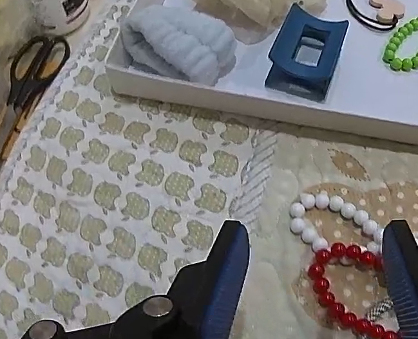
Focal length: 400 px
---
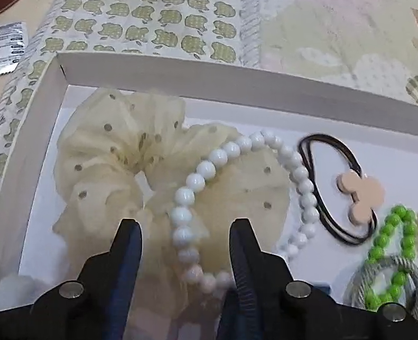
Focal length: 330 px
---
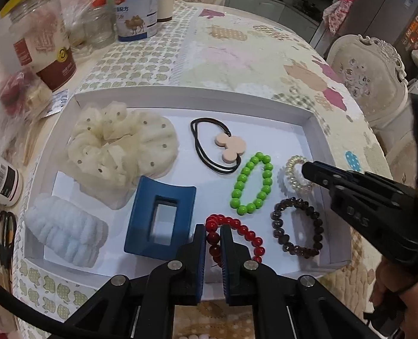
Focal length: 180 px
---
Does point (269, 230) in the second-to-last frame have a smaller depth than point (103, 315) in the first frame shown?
yes
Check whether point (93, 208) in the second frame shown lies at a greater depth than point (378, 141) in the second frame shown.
no
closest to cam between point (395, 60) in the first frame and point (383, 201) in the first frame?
point (383, 201) in the first frame
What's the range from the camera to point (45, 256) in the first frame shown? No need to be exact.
10 inches
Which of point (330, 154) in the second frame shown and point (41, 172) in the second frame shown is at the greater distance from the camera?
point (330, 154) in the second frame shown
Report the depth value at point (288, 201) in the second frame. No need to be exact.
7 inches
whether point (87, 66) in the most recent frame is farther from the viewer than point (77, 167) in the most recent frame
yes
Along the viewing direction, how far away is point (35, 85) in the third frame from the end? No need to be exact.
12 inches
